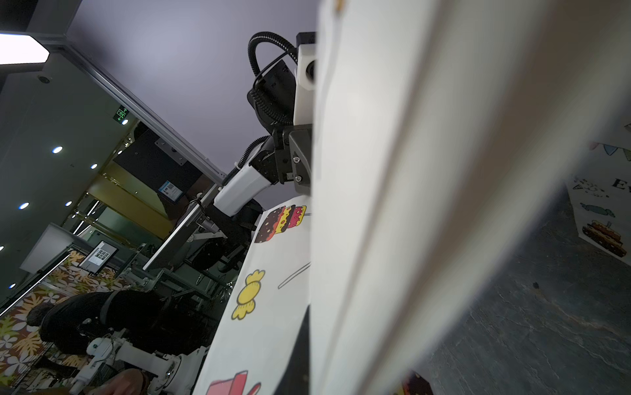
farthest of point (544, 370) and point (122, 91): Point (122, 91).
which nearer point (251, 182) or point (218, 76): Point (251, 182).
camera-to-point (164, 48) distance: 0.605 m.
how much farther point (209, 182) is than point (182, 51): 0.302 m.
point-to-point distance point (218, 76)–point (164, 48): 0.146 m.
